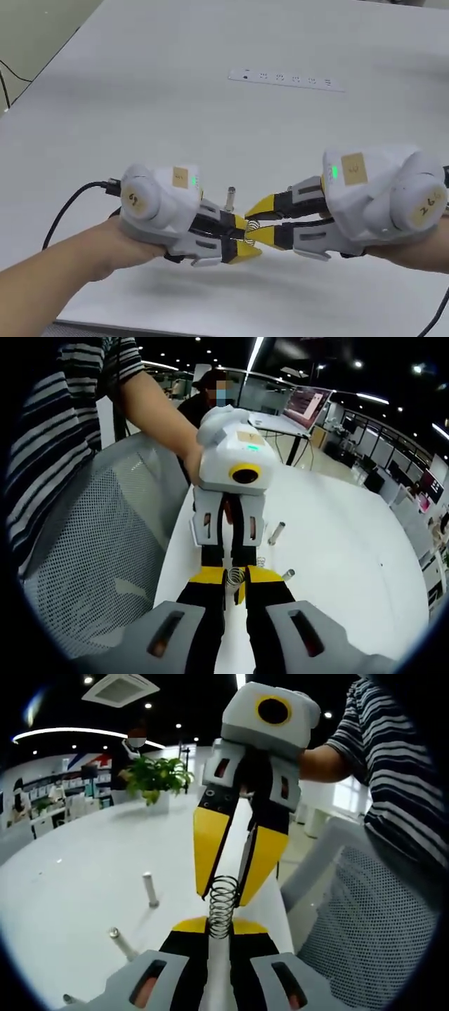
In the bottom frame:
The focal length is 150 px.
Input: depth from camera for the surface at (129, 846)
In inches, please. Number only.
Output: 14.1
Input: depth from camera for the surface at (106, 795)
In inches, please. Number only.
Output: 135.0
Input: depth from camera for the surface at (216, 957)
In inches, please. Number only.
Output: 5.2
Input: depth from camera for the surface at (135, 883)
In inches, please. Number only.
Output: 9.1
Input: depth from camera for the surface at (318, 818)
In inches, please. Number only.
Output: 106.6
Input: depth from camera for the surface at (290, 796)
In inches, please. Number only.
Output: 3.8
